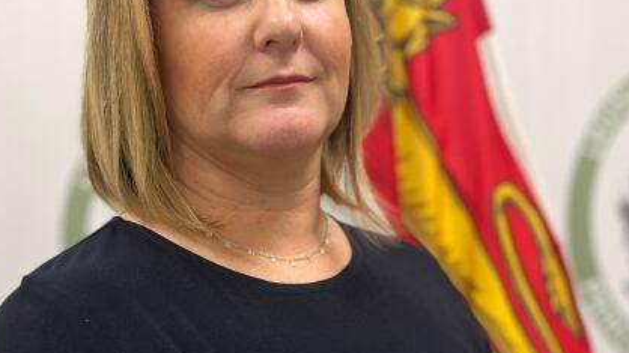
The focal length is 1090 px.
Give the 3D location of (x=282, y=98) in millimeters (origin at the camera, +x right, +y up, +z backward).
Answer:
(-23, 55, -768)

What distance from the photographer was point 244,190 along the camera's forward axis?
2.69ft

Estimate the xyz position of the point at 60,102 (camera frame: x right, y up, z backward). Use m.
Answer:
(-0.45, 0.13, -1.92)

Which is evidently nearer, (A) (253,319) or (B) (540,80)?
(A) (253,319)

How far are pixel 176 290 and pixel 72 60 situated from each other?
1265 millimetres

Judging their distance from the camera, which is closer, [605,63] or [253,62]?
[253,62]

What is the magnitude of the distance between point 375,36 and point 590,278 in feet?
4.22

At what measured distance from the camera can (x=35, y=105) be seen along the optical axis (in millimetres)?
1906

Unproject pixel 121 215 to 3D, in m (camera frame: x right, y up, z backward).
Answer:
(-0.14, -0.03, -0.79)

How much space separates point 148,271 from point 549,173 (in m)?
1.45

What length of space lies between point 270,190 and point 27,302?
0.22 m

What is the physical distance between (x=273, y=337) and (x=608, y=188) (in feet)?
4.90

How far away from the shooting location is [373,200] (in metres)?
1.04

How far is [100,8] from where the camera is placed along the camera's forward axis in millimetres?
780

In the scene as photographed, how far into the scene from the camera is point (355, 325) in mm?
810

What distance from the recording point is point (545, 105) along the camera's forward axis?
2083 millimetres

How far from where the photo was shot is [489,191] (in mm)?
1540

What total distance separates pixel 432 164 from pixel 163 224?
80 cm

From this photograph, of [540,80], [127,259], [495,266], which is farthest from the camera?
[540,80]

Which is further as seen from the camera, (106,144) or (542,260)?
(542,260)

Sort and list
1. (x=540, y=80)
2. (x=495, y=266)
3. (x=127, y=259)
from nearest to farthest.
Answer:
(x=127, y=259), (x=495, y=266), (x=540, y=80)

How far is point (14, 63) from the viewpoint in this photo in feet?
6.22

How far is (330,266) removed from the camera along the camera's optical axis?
2.84 ft
